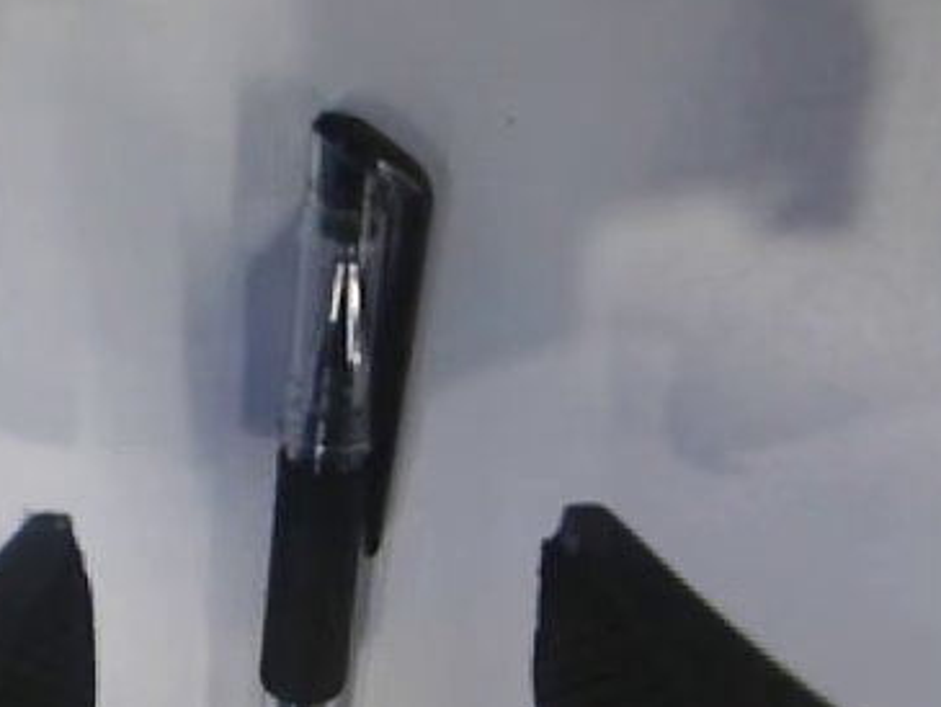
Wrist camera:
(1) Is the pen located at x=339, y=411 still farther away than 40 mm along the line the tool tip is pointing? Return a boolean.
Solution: False
